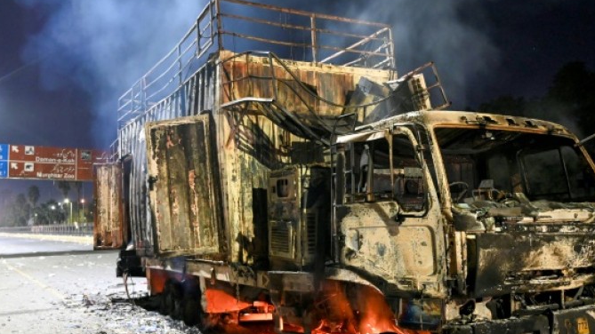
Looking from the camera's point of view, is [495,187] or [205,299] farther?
[205,299]

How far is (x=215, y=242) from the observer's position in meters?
7.08

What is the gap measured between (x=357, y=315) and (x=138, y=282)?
10163 mm

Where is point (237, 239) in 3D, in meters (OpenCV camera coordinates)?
(-0.75, 0.90, 6.78)

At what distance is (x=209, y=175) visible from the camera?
7.17 metres

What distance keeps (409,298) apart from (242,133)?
10.7 ft

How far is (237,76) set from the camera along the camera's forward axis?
7.09 m

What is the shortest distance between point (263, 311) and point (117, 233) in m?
5.00

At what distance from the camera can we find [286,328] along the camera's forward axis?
6102 mm

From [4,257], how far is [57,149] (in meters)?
7.32

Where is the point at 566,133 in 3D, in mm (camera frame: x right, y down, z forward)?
(2664, -329, 5598)

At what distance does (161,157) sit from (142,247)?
3571mm

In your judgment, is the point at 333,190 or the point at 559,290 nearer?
the point at 559,290

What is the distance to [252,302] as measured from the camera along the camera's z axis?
279 inches

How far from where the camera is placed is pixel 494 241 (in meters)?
4.14

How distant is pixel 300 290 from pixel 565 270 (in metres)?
2.45

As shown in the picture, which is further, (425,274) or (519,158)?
(519,158)

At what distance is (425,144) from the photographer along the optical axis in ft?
15.1

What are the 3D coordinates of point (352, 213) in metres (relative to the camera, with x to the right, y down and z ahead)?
(0.50, 0.43, 5.05)

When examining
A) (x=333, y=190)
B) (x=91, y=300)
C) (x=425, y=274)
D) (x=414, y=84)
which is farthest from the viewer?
(x=91, y=300)

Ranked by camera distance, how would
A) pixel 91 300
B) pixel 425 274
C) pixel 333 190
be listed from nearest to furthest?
pixel 425 274
pixel 333 190
pixel 91 300

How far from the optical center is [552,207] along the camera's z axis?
4719 mm

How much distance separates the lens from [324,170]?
235 inches
